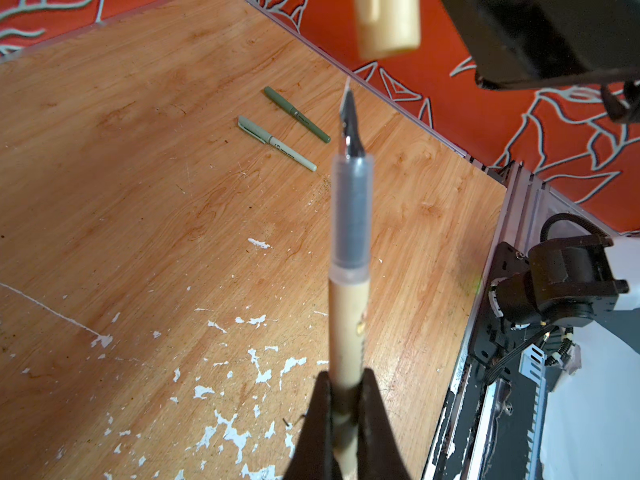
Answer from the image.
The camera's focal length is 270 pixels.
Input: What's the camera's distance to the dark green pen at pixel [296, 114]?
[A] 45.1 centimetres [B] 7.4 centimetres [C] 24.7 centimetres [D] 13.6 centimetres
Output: A
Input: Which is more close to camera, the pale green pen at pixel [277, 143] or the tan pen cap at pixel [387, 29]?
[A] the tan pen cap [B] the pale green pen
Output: A
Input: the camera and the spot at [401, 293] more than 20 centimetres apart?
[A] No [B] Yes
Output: B
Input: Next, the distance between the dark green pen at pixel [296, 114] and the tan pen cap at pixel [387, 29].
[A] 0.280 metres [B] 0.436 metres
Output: B
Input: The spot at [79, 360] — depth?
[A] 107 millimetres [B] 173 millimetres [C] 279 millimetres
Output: C
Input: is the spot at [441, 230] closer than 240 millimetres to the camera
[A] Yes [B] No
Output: B
